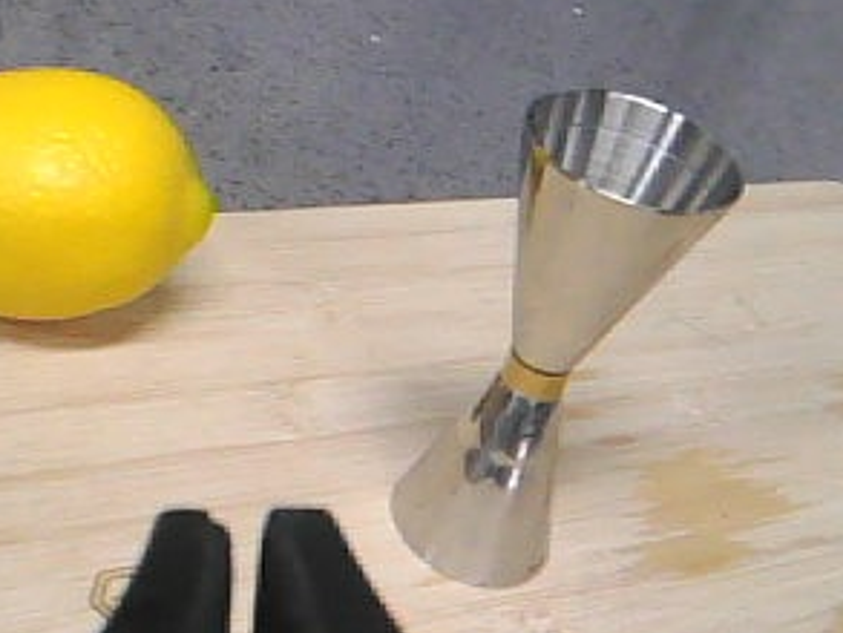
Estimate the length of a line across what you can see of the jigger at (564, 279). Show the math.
Actual span ≈ 12.2 cm
Endpoints: (418, 553), (659, 105)
Apparent span = √((659 − 418)² + (553 − 105)²) = 509 px
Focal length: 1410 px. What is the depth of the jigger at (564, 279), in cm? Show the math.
Distance = focal length × actual span ÷ apparent span = 1410 × 12.2 ÷ 509 = 33.8 cm
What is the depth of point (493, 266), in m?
0.457
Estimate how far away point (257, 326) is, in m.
0.404
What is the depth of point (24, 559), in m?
0.318
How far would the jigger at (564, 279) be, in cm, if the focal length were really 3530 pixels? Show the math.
Distance = focal length × actual span ÷ apparent span = 3530 × 12.2 ÷ 509 = 84.6 cm
